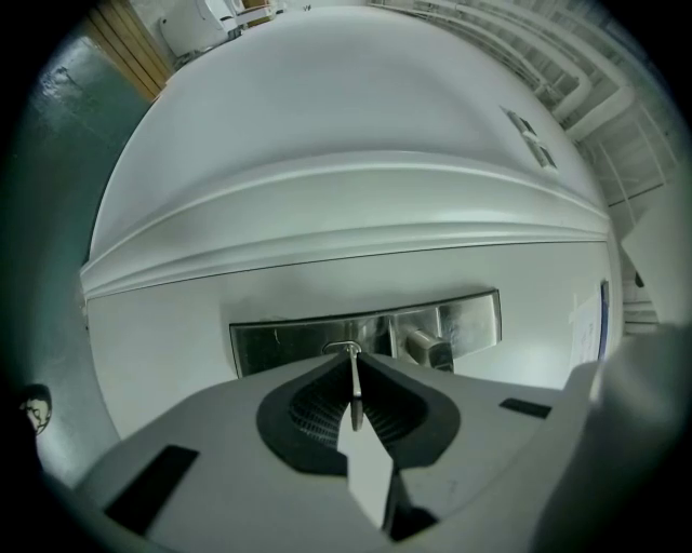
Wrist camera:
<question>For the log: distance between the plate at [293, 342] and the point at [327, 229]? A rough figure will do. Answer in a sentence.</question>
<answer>distance from the plate at [293, 342] to the point at [327, 229] is roughly 119 millimetres</answer>
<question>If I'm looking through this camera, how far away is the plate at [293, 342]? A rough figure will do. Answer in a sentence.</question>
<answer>From where the picture was taken, the plate at [293, 342] is about 151 millimetres away.</answer>
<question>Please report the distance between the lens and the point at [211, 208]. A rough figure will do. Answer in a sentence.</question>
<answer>Seen from the camera, the point at [211, 208] lies at a depth of 153 millimetres.</answer>
